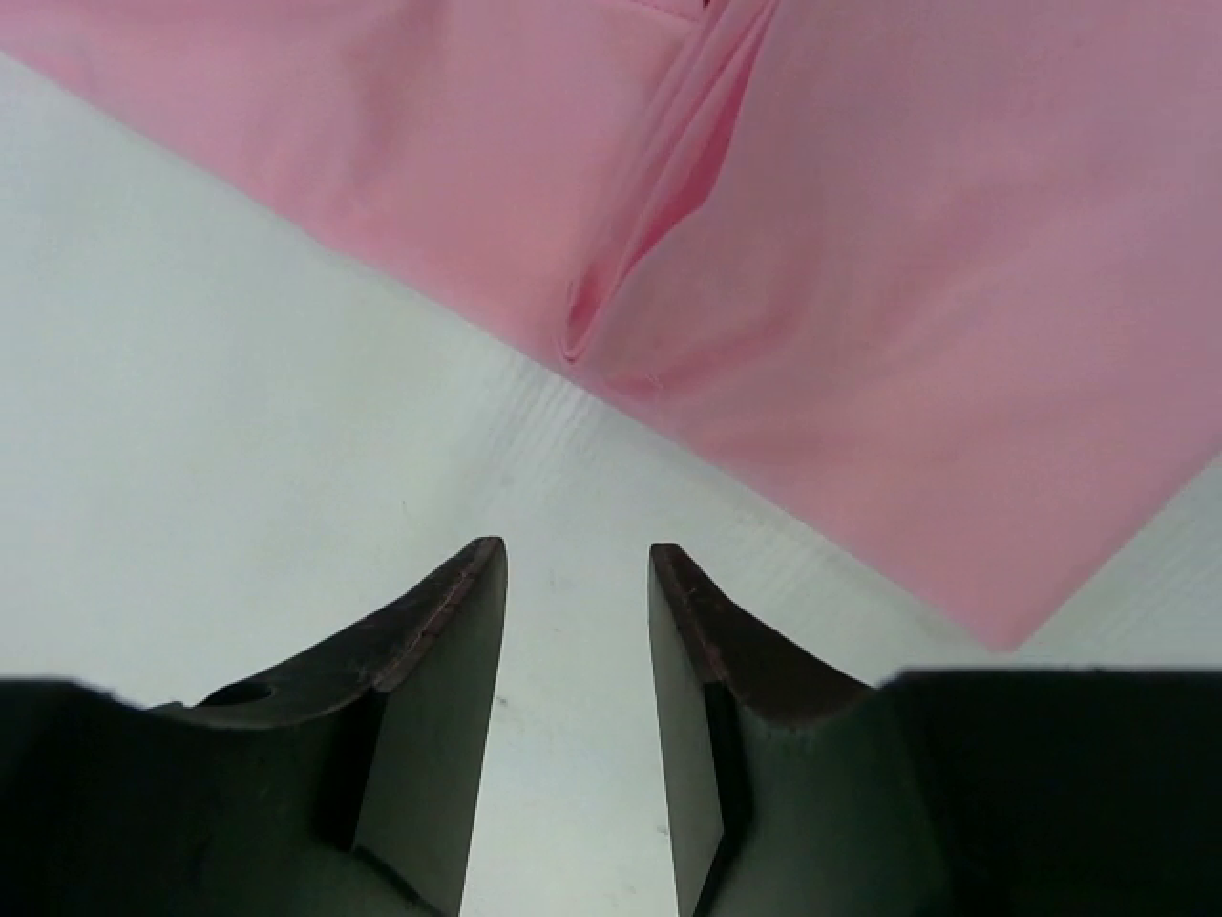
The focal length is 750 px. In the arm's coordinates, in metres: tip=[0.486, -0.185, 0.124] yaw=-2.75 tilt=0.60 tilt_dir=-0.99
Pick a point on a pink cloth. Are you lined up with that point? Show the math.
Pink cloth: pixel (884, 249)
Spot straight below the gripper: (625, 435)
Offset right in the picture ≈ 0.073 m
Offset up in the picture ≈ 0.059 m
Picture right, in the arm's axes = (cos(yaw), sin(yaw)) = (cos(-2.75), sin(-2.75)) = (-0.924, -0.382)
Picture up, in the arm's axes = (-sin(yaw), cos(yaw)) = (0.382, -0.924)
Move = offset right * picture right + offset up * picture up = 0.073 * (-0.924, -0.382) + 0.059 * (0.382, -0.924) = (-0.045, -0.082) m
New position = tip + move = (0.486, -0.185) + (-0.045, -0.082) = (0.441, -0.267) m
Distance to move = sqrt((-0.045)^2 + (-0.082)^2) = 0.094 m
Lined up (within 0.02 m)? 0.094 >= 0.02, so no
